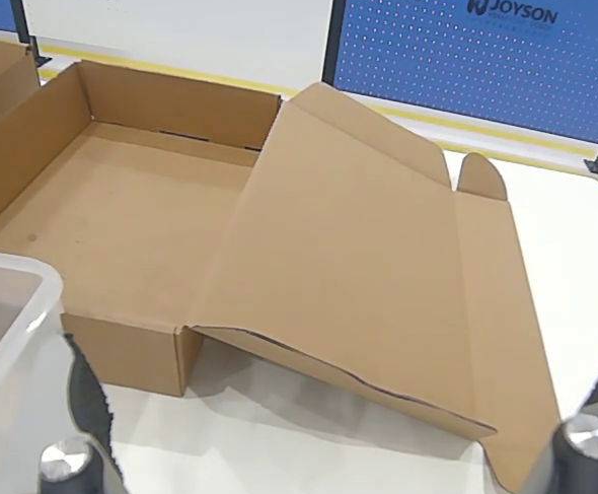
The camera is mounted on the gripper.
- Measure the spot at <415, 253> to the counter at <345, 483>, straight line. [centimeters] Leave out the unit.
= 20.5
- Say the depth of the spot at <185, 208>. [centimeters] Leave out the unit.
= 46.0
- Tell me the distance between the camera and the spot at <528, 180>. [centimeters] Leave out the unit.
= 58.0
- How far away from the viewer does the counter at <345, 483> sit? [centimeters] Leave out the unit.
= 27.6
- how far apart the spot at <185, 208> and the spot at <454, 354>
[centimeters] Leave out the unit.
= 27.1
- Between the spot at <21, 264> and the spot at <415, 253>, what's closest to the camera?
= spot at <21, 264>
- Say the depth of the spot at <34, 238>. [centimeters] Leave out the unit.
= 40.9
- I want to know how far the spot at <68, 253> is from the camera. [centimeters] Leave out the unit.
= 40.1
